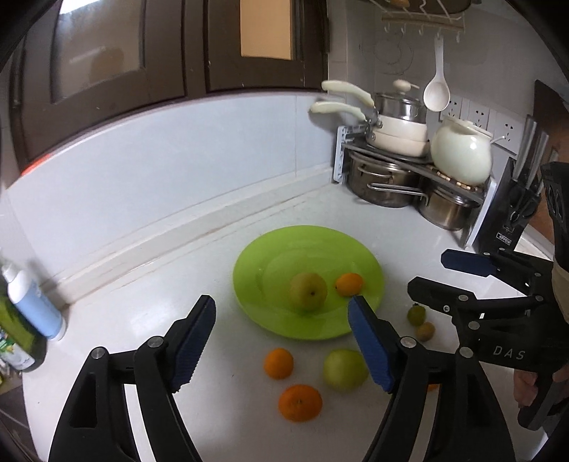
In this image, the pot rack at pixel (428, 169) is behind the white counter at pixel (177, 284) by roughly 0.083 metres.
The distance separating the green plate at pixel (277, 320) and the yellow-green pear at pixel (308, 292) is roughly 0.052 metres.
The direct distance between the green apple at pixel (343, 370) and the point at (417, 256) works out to 0.287 metres.
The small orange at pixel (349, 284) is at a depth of 0.277 metres.
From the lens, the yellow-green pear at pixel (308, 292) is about 0.253 metres away.
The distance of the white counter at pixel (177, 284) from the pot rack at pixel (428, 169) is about 0.542 metres.
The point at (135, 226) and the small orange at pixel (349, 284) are 0.360 metres apart.
